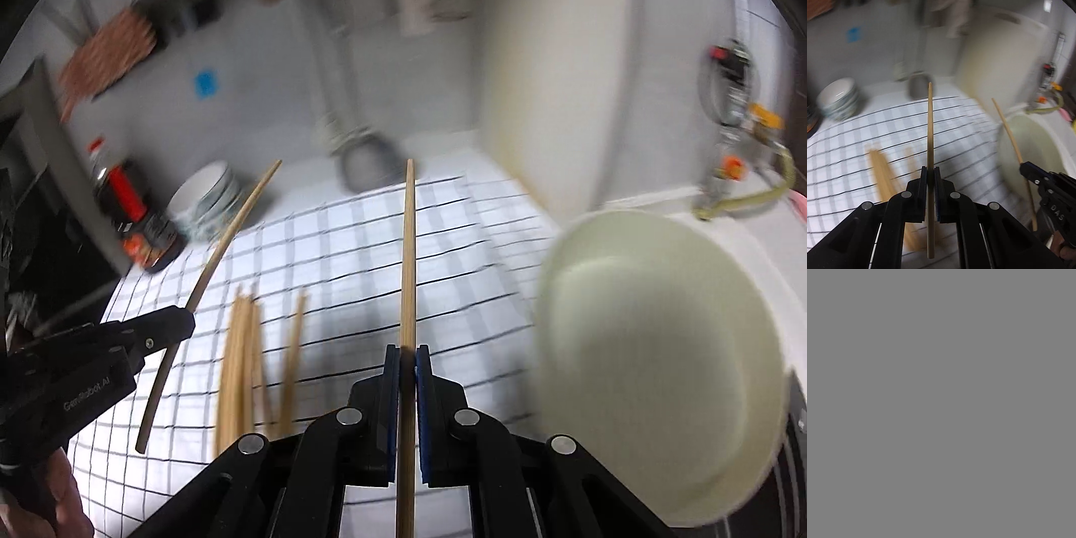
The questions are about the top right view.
Distance from camera: which is greater, the checked cloth at (x=827, y=161) or the counter at (x=880, y=99)? counter
Determine whether point (x=851, y=49) or point (x=943, y=214) is closer to the camera. point (x=943, y=214)
How far back from the lens is point (x=830, y=155), in inches? Leave out the unit. 8.6
the depth at point (x=884, y=49), in inches? Leave out the unit. 11.6
Compare the depth of point (x=1028, y=74) and point (x=1011, y=98); which is closer to the camera? point (x=1028, y=74)
How far away from the viewer does point (x=873, y=193) sit, in inches? Leave out the unit. 8.1
